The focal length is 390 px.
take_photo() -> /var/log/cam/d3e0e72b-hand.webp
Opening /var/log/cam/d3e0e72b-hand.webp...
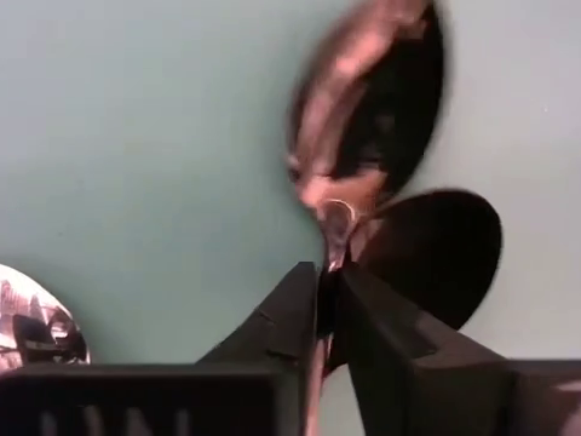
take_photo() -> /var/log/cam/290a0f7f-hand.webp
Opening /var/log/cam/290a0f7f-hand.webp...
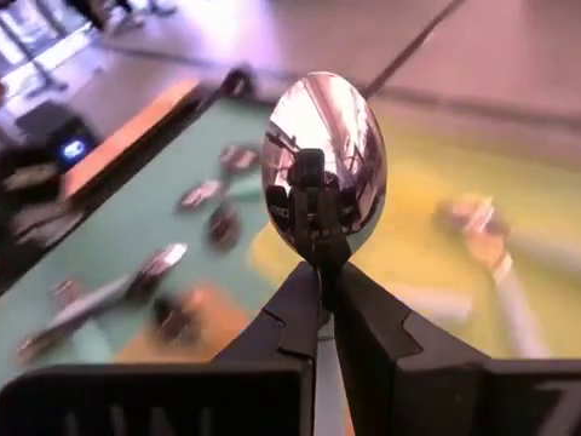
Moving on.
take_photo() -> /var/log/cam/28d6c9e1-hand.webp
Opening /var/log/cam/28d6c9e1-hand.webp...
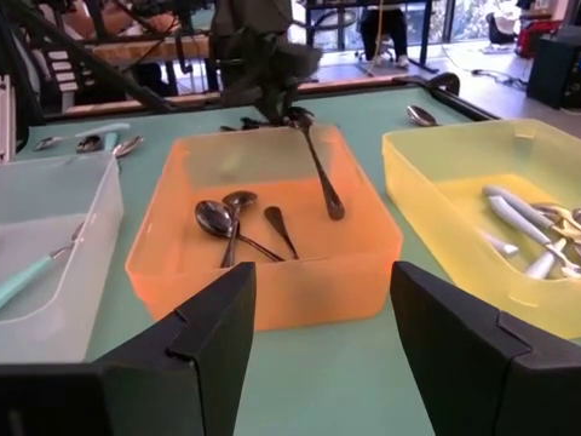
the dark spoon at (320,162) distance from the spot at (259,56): 14.8 cm
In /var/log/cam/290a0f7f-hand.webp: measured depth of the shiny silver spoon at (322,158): 9.4 cm
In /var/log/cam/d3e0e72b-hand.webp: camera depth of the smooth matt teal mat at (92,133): 10.0 cm
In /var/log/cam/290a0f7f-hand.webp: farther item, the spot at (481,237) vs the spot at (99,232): the spot at (99,232)
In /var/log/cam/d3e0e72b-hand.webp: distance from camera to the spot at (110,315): 11.5 cm
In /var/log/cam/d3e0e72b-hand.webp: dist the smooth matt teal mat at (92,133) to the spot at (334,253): 7.2 cm
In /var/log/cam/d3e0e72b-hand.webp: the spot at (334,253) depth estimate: 11.4 cm
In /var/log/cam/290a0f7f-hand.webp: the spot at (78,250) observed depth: 59.6 cm
